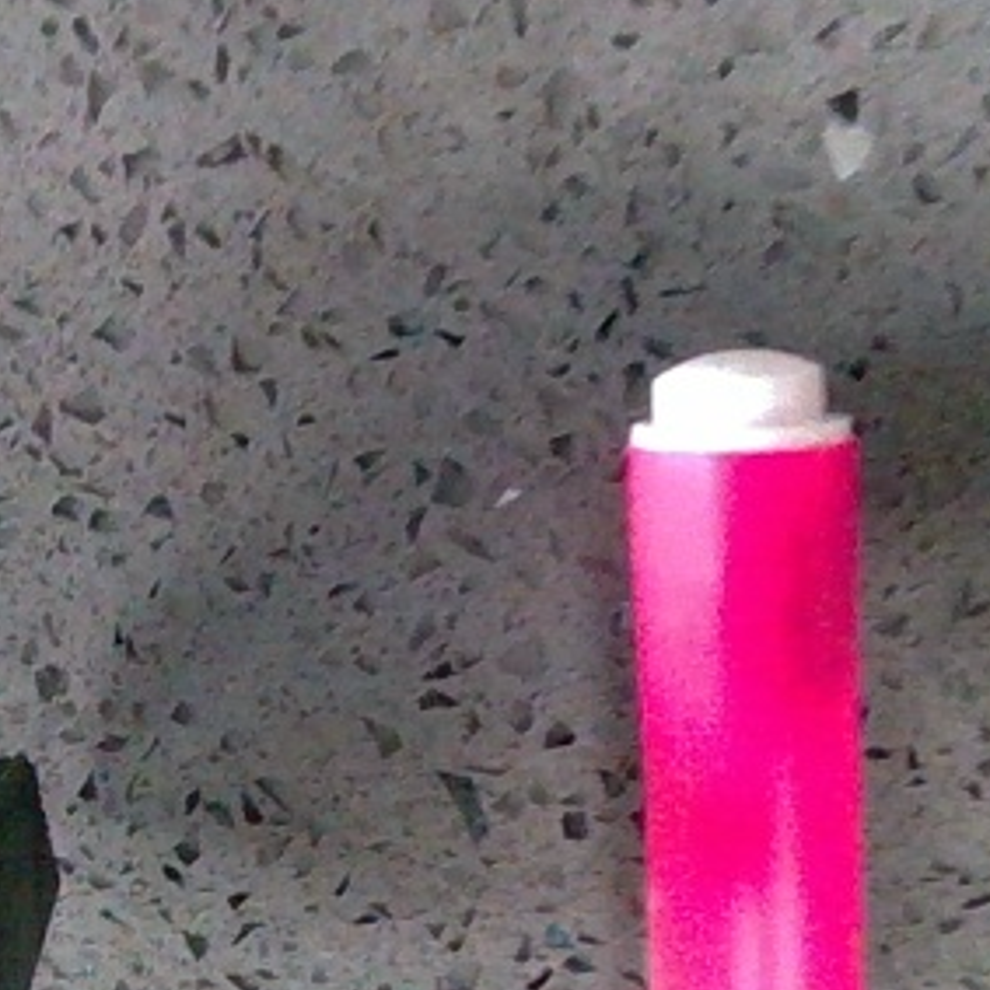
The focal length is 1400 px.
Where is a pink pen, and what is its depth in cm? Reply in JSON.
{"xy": [750, 823], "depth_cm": 9.2}
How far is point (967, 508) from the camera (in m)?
0.10
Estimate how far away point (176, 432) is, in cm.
10.4
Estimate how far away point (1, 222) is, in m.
0.10
